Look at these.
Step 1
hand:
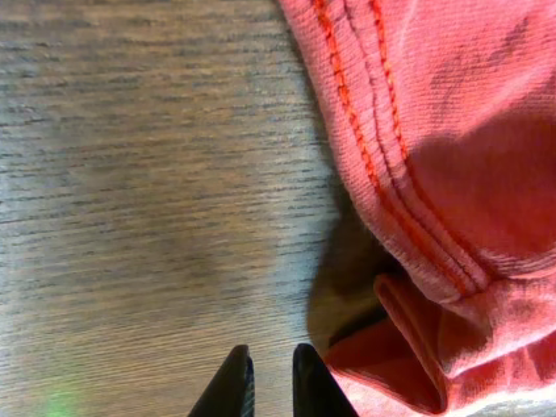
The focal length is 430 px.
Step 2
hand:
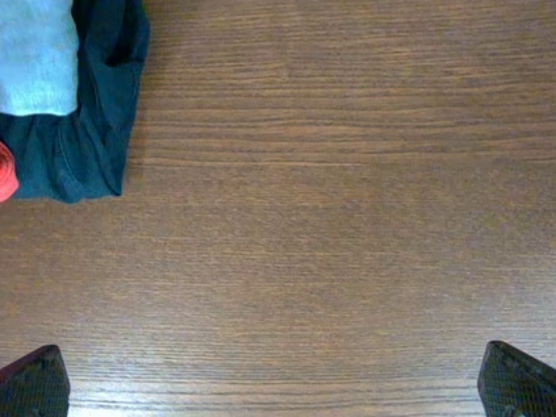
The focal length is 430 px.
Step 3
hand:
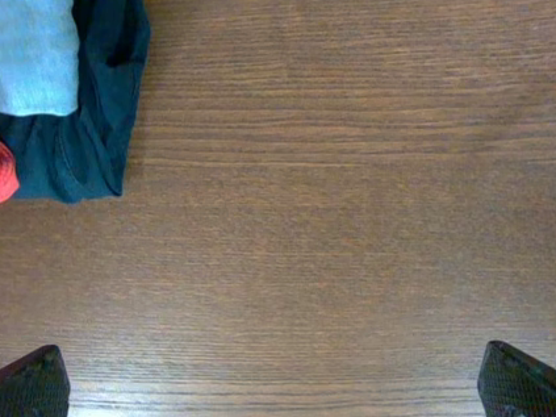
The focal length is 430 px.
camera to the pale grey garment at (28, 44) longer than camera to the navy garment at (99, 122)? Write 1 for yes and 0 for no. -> 0
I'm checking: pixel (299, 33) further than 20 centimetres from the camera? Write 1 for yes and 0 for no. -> 1
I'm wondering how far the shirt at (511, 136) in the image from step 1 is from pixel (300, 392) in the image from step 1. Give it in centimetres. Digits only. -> 5.8
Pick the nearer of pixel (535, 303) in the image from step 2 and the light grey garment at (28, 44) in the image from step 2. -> light grey garment at (28, 44) in the image from step 2
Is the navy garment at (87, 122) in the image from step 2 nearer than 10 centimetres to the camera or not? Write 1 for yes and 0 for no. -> 0
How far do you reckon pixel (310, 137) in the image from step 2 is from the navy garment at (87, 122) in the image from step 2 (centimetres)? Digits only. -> 12.9
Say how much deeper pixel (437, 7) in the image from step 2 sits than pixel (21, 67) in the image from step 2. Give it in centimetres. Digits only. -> 3.3
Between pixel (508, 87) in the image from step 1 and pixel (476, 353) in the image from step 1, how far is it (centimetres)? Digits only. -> 4.5
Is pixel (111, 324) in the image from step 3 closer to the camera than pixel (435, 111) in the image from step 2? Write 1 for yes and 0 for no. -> 0
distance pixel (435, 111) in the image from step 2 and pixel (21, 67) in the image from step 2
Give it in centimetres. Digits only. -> 22.0
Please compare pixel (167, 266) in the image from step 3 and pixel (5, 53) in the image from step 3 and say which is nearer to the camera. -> pixel (5, 53) in the image from step 3
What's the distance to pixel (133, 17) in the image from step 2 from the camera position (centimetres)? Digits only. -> 24.3
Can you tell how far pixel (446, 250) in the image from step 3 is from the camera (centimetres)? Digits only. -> 25.0
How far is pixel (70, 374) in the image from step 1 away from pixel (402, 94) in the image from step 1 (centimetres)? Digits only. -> 9.9
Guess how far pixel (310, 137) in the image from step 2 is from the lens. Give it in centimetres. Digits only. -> 25.7
